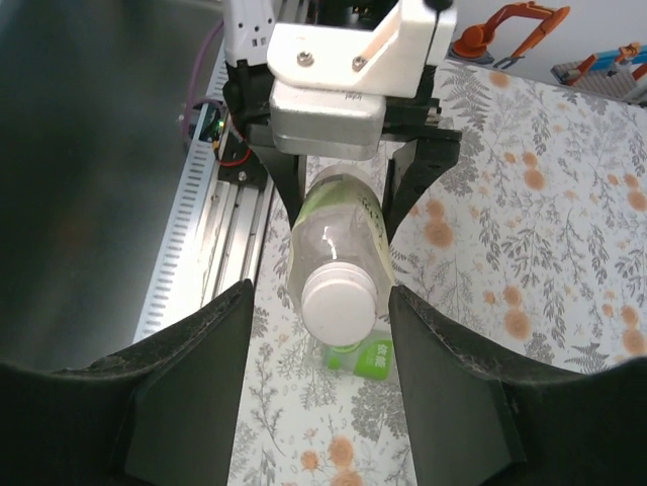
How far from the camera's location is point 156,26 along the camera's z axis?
656mm

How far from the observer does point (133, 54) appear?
628 millimetres

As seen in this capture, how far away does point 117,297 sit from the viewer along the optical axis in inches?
19.42

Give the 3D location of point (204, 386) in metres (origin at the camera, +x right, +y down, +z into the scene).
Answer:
(-0.027, 0.033, 0.090)

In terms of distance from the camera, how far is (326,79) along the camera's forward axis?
139mm

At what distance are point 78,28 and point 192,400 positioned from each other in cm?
75.4

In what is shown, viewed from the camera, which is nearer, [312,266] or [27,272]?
[312,266]

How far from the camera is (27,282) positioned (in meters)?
0.480

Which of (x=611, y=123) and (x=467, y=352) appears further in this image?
(x=611, y=123)

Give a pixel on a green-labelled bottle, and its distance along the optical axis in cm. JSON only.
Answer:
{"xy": [362, 357], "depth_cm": 46.3}

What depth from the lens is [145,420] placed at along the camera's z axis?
61 mm

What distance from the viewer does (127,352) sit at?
0.268 feet

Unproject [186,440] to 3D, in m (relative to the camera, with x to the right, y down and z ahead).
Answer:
(-0.028, 0.040, 0.079)

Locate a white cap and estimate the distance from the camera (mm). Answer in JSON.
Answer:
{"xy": [340, 303], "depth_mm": 151}

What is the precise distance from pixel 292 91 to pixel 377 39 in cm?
3.5

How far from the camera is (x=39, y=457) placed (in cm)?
4.4

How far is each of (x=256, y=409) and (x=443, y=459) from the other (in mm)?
437

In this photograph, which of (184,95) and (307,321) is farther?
(184,95)

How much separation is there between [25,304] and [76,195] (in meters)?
0.150
